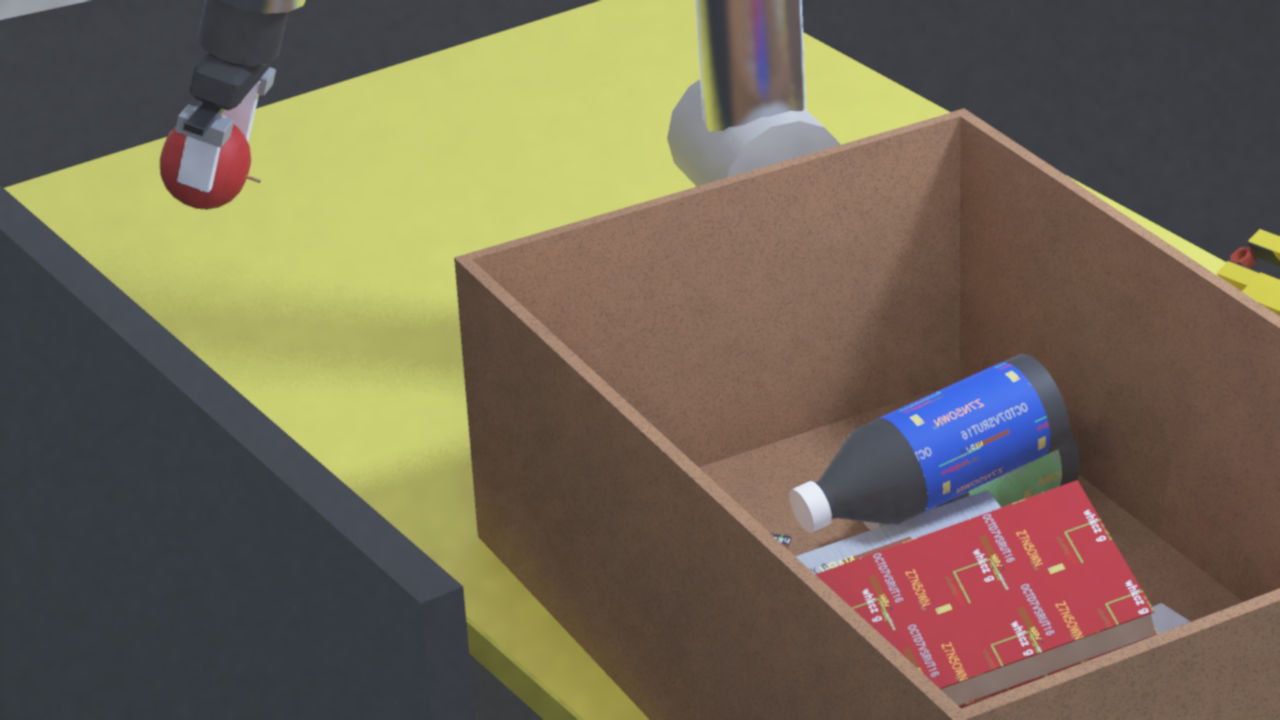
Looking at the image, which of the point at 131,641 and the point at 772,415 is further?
the point at 772,415

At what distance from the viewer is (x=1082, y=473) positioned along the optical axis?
226.4 cm

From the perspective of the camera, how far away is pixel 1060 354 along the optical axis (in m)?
2.245

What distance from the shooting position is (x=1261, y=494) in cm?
207.1

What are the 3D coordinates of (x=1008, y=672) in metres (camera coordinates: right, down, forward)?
(0.216, 0.184, 1.901)

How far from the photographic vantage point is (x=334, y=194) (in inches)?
106.30

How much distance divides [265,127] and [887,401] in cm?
72.1

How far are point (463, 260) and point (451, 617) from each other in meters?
0.836

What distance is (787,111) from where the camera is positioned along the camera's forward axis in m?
2.275

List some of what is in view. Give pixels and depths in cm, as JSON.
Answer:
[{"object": "nut", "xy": [1244, 256], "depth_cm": 231.0}, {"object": "book", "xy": [1001, 595], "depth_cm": 194.3}]

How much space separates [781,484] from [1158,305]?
12.31 inches

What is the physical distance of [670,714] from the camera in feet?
6.611

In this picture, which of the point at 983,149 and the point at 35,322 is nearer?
the point at 35,322

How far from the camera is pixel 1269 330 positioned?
2.012m

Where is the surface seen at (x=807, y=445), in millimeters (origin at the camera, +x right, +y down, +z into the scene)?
(120, 61, 2318)

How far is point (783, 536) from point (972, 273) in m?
0.254

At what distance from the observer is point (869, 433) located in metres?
2.053

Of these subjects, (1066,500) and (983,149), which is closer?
(1066,500)
